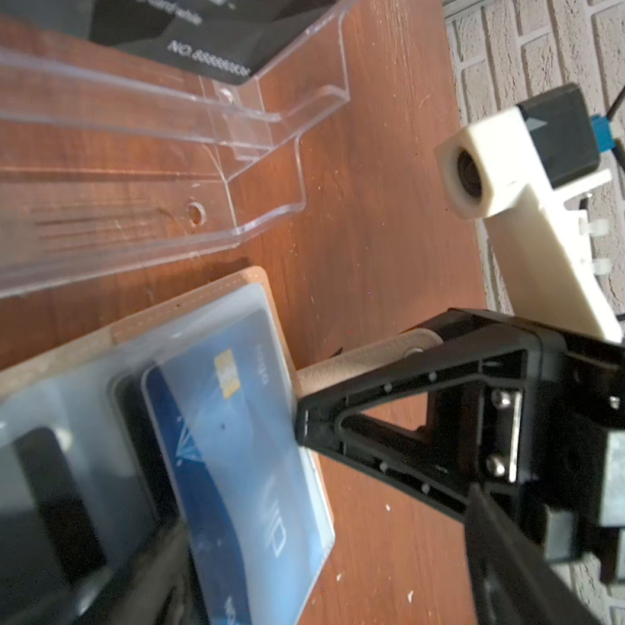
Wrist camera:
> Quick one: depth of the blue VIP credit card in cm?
10.8
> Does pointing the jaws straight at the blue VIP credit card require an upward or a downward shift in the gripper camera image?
up
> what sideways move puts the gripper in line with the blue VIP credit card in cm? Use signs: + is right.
-3.1
